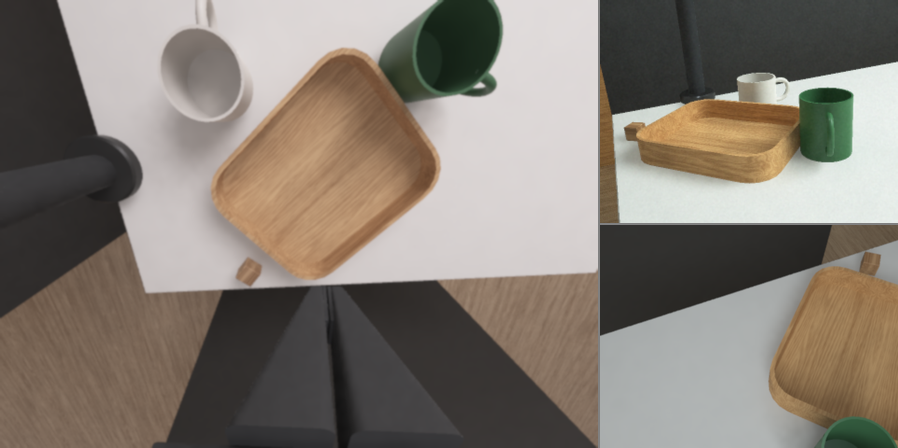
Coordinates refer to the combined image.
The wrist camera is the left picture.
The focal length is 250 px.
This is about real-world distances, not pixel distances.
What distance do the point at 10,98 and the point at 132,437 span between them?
2.546 m

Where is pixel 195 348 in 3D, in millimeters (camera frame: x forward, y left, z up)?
(1636, 680, -808)

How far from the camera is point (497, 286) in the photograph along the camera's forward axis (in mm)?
1568

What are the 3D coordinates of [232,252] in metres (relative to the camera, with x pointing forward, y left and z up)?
(0.409, 0.109, -0.048)

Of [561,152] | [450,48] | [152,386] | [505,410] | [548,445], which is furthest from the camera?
[152,386]

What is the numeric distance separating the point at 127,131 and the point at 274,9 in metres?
0.241

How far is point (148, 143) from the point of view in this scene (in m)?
0.340

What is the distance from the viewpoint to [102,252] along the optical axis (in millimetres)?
1351

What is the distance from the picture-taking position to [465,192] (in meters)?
0.389

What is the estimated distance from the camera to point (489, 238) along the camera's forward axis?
0.422 m

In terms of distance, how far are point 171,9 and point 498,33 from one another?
34.3 centimetres

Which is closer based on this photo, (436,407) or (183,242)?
(436,407)

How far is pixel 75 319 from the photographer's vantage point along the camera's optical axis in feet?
4.942

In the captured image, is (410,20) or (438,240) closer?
(410,20)

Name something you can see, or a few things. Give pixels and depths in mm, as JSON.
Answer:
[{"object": "mug", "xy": [204, 70], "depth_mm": 308}, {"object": "tray", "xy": [327, 167], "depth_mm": 361}, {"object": "cube", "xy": [248, 271], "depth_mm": 390}]

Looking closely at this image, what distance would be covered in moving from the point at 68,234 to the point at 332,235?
0.547 metres

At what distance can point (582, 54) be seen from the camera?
0.325 metres

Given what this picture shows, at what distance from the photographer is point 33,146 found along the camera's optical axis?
45.7 cm
